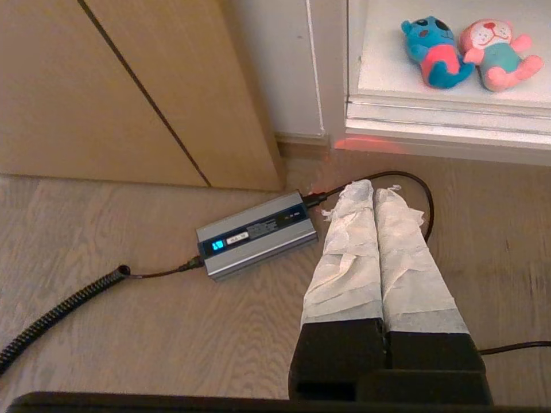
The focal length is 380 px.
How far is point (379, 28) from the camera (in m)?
0.903
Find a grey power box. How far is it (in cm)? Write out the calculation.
Location: (253, 236)
Edge pixels: (201, 257), (308, 215)
Apparent span = √((308 - 201)² + (257 - 215)²) = 115 px
Real span ≈ 21.7 cm
Depth = focal length · real span / apparent span = 380 · 21.7 / 115 = 71.7 cm
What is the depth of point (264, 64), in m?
0.640
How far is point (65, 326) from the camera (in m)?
0.717
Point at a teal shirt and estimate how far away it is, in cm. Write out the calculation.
Location: (500, 56)
Edge pixels: (484, 57), (520, 58)
Apparent span = √((520 - 484)² + (58 - 57)²) = 36 px
Real span ≈ 7.3 cm
Depth = focal length · real span / apparent span = 380 · 7.3 / 36 = 77.1 cm
